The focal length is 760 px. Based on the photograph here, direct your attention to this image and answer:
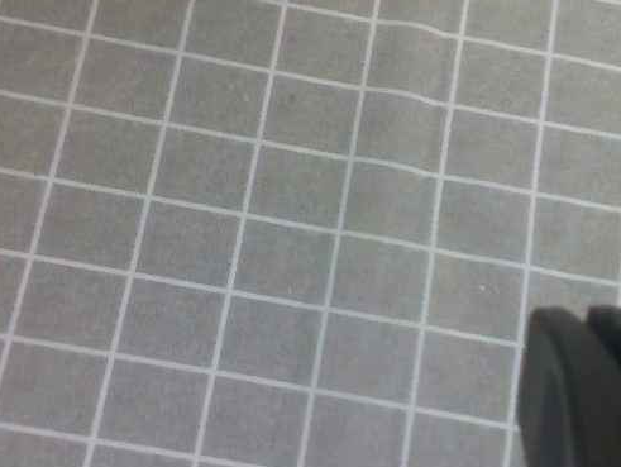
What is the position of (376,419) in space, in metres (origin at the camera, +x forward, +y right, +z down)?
(0.363, 0.031, 0.088)

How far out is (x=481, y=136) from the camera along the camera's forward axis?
0.399 m

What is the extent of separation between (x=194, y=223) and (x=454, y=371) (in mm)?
146

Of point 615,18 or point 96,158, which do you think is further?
point 615,18

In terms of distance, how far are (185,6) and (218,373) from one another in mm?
191

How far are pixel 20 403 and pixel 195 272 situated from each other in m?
0.099

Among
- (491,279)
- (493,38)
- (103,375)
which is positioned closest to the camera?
(103,375)

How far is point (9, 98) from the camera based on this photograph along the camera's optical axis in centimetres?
37.7

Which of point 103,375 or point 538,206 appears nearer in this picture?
point 103,375

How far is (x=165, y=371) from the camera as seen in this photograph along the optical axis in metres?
0.358

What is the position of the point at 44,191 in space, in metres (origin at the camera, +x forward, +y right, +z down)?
(0.369, -0.130, -0.020)

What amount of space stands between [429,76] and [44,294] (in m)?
0.224

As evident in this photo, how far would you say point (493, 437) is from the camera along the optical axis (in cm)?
36.8

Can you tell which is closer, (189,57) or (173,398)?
(173,398)

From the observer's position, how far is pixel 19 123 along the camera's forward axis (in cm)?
37.5

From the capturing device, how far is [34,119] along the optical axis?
1.234 feet

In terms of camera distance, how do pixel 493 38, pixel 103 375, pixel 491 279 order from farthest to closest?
pixel 493 38, pixel 491 279, pixel 103 375

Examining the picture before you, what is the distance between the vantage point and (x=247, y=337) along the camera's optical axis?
0.365 m

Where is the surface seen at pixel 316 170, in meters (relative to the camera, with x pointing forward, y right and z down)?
(0.386, 0.003, -0.032)

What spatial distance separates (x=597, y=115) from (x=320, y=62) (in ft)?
0.489

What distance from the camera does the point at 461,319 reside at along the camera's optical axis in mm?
378

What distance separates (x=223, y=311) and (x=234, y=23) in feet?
0.499

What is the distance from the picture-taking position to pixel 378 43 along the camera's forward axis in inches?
15.92
